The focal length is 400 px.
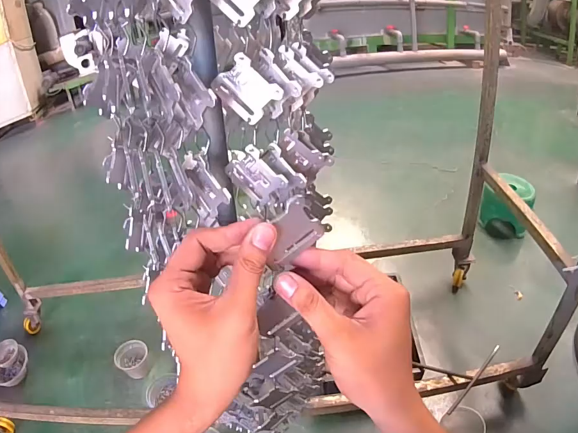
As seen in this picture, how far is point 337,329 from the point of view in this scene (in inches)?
10.47

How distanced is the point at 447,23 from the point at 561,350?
376.2 centimetres

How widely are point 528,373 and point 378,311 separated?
74.4cm

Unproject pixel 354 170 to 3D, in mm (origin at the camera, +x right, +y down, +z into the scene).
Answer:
(325, -231, 1956)

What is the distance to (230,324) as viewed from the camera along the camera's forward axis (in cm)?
25.1

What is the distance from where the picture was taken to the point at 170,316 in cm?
25.1

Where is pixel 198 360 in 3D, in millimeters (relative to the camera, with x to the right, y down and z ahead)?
(-62, 98, 250)

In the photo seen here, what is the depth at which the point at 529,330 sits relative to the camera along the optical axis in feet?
3.34

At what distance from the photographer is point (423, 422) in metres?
0.25

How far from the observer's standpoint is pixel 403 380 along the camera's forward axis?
259 mm

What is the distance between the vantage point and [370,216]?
5.122 feet

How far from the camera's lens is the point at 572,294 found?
1.978 ft

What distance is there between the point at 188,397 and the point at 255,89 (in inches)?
9.62

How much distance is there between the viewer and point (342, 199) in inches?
67.55

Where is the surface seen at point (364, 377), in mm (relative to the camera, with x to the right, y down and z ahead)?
(53, 112, 257)
